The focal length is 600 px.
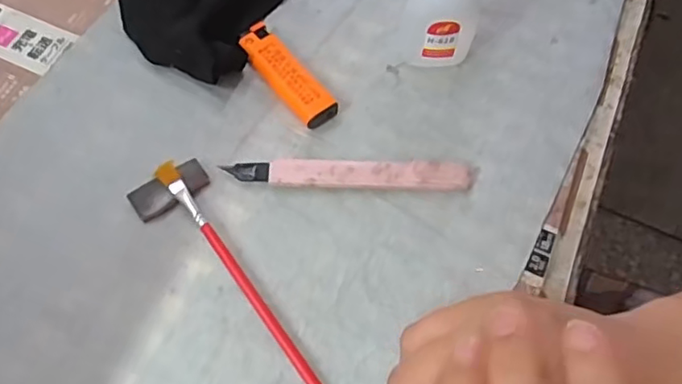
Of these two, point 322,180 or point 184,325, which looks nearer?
point 184,325

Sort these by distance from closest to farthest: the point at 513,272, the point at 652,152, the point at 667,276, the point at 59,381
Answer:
1. the point at 59,381
2. the point at 513,272
3. the point at 667,276
4. the point at 652,152

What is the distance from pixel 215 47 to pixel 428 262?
17.6 centimetres

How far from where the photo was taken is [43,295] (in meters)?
0.304

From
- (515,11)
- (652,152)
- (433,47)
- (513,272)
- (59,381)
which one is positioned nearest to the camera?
(59,381)

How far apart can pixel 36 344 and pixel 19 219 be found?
0.073m

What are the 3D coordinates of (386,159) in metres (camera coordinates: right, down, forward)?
(0.026, -0.019, 0.353)

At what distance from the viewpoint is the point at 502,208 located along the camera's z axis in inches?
13.46

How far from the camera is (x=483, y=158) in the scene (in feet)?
1.167

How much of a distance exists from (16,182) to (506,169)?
281 millimetres

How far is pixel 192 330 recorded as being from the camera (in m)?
0.303

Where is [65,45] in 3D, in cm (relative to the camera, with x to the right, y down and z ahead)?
(-18.1, -9.6, 38.0)

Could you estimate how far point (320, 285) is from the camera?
0.318 m

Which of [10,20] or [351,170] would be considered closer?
[351,170]

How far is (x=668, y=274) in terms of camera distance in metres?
1.054

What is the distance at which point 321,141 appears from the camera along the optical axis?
0.356 metres

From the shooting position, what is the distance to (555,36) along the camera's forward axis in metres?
0.400

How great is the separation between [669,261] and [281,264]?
3.167ft

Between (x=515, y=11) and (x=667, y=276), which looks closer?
(x=515, y=11)

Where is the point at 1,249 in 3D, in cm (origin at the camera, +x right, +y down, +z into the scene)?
(-18.3, 3.1, 31.5)

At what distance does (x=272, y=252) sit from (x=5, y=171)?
163mm

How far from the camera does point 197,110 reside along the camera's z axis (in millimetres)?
362

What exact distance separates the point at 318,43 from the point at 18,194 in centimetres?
20.4
